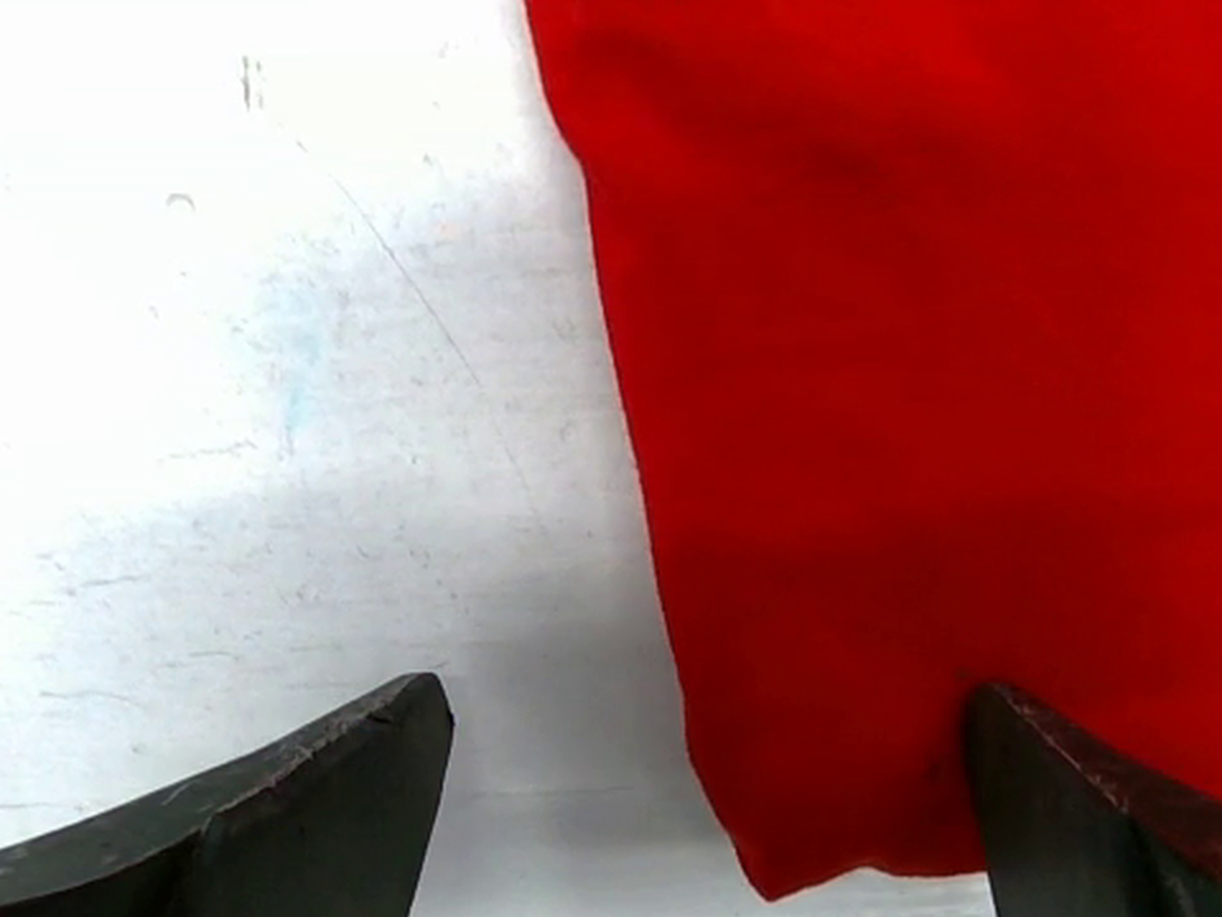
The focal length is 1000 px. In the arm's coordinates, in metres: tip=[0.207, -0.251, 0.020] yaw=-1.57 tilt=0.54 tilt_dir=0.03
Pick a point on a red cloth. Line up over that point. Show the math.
Red cloth: at (1093, 327)
Going straight down, the gripper lands at: (701, 696)
Offset right in the image: about 0.053 m
Offset up in the image: about 0.054 m
Image right, in the arm's axes = (cos(yaw), sin(yaw)) = (cos(-1.57), sin(-1.57)) = (0.001, -1.000)
Image up, in the arm's axes = (-sin(yaw), cos(yaw)) = (1.000, 0.001)
Move = offset right * image right + offset up * image up = 0.053 * (0.001, -1.000) + 0.054 * (1.000, 0.001) = (0.054, -0.053) m
New position = tip + move = (0.207, -0.251) + (0.054, -0.053) = (0.261, -0.304) m
Distance to move = sqrt(0.054^2 + (-0.053)^2) = 0.076 m
Lined up before the move (within 0.02 m)? 0.076 >= 0.02, so no
